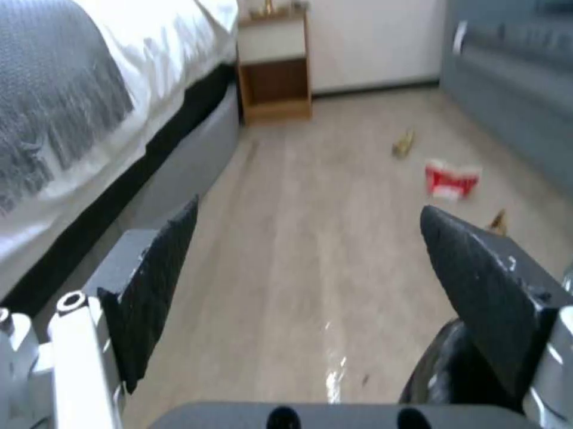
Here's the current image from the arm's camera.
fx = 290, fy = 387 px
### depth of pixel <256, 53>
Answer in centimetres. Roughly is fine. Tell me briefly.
Looking through the camera, pixel <256, 53> is about 160 centimetres away.

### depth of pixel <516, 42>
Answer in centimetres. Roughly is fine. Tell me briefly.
Looking through the camera, pixel <516, 42> is about 107 centimetres away.

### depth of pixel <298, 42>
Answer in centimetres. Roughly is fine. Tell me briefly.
Looking through the camera, pixel <298, 42> is about 157 centimetres away.

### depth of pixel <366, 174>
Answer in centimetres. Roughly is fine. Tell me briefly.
Looking through the camera, pixel <366, 174> is about 115 centimetres away.

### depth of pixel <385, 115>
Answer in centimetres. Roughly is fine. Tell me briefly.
Looking through the camera, pixel <385, 115> is about 162 centimetres away.

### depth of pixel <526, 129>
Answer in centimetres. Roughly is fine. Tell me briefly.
Looking through the camera, pixel <526, 129> is about 104 centimetres away.

